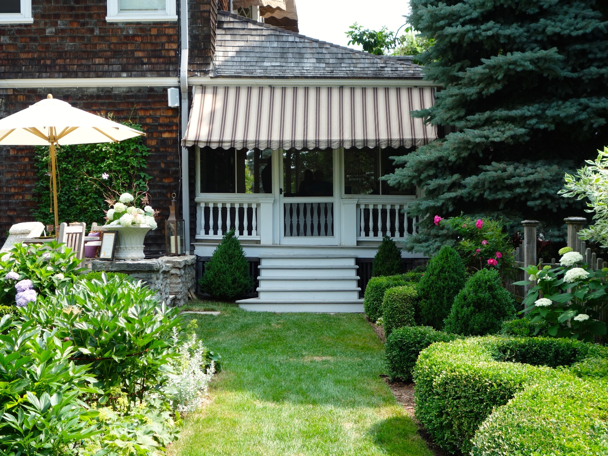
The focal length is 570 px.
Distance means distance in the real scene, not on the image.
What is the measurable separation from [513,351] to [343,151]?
751 centimetres

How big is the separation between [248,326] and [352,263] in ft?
9.80

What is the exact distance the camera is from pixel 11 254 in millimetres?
5850

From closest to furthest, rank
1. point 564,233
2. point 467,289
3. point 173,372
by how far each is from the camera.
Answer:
point 173,372 < point 467,289 < point 564,233

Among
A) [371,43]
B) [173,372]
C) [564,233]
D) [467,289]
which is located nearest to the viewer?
[173,372]

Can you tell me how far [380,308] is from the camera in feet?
27.3

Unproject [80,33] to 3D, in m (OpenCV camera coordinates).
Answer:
(-4.26, -3.71, 10.75)

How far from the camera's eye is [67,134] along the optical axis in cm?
814

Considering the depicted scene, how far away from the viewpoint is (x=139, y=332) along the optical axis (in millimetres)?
3972

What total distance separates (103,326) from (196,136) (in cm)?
660

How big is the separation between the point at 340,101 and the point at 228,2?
5.01 m

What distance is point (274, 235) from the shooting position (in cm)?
1119

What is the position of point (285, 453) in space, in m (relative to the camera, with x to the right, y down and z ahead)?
(-0.13, 1.59, 3.99)

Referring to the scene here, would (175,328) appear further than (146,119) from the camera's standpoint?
No

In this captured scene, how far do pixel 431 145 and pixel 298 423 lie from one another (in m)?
5.62

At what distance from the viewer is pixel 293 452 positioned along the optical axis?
4.01 meters

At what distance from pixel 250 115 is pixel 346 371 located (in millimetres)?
5928

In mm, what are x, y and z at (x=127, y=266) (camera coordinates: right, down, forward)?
(-2652, 582, 8462)

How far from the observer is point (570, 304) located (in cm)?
507

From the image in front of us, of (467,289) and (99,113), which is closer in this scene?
(467,289)

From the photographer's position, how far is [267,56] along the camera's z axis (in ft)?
37.8

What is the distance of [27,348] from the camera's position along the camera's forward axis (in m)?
3.08

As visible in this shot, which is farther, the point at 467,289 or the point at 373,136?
the point at 373,136
